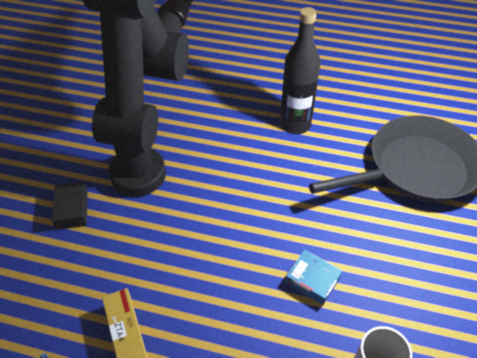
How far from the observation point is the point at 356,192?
1.088m

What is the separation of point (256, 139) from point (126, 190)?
1.058 ft

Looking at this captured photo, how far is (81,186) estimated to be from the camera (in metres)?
1.059

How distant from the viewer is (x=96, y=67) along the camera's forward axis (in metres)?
1.358

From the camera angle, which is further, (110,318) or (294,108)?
(294,108)

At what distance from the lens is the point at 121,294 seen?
0.900 metres

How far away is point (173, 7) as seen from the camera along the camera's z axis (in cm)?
106.7

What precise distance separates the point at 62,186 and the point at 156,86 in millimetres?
385

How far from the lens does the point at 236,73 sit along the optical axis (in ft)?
4.395

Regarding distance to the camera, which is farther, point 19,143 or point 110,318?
point 19,143

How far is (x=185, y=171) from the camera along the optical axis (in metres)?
1.128

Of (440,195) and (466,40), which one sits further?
(466,40)

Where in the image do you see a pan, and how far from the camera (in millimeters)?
[418,160], 1139 millimeters

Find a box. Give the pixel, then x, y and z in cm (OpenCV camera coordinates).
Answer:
(70, 206), at (-33.9, 5.5, 102.8)

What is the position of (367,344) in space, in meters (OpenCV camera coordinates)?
(0.210, 0.270, 0.835)

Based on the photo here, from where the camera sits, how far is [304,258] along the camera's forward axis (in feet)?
3.136

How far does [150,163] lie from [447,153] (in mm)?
664

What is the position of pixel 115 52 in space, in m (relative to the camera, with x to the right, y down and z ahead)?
(-0.213, -0.219, 0.886)

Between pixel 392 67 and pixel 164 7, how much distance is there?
0.628 m
